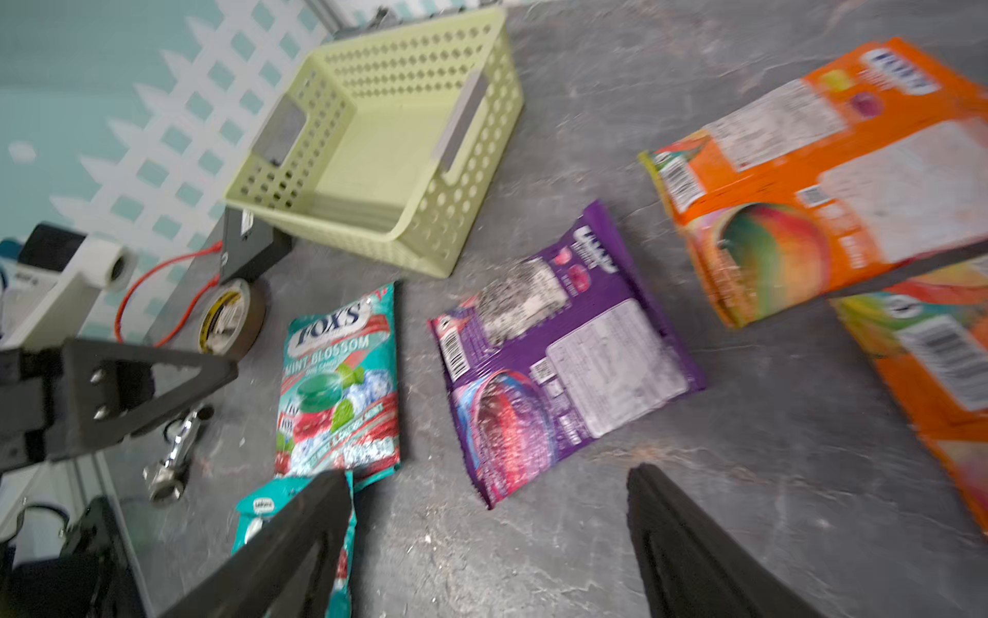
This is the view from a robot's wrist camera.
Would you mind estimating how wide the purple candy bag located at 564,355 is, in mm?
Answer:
151 millimeters
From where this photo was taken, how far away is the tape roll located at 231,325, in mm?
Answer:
413 millimeters
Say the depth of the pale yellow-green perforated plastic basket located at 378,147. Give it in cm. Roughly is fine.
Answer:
43 centimeters
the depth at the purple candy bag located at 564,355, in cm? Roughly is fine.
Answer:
22 centimeters
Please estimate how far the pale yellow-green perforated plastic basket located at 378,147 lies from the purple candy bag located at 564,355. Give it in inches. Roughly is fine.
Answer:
14 inches
